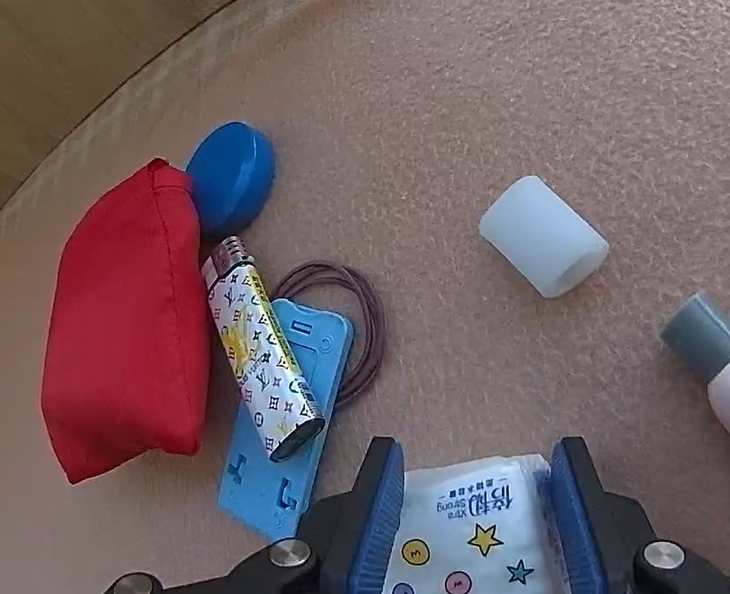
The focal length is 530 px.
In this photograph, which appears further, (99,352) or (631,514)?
(99,352)

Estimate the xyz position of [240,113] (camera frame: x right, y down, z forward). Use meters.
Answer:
(-0.060, -0.083, 0.232)

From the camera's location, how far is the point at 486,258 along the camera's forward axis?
14.6 centimetres

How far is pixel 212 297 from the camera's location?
18.5cm

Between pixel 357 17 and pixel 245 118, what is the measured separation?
0.215ft

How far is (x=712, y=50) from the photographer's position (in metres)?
0.119

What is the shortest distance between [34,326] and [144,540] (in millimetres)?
203

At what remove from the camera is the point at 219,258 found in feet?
0.620

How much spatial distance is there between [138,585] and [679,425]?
119mm

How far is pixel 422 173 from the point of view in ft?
0.543

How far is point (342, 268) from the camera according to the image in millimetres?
170

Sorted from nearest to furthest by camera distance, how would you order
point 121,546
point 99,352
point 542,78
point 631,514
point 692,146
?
point 631,514 → point 692,146 → point 542,78 → point 99,352 → point 121,546

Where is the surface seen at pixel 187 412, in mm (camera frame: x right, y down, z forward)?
(-57, 35, 161)

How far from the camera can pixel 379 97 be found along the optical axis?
0.184m

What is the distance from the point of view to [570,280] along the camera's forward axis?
0.128 metres

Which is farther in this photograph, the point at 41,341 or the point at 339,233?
the point at 41,341

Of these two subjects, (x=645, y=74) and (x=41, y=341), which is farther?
(x=41, y=341)

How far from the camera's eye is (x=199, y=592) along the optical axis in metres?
0.078

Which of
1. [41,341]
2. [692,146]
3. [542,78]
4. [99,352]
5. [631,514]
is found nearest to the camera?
[631,514]

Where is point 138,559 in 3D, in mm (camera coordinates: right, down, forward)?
(-113, 120, 216)

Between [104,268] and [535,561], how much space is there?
181 mm

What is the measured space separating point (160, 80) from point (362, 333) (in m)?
0.234

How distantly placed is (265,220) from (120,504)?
0.156 meters
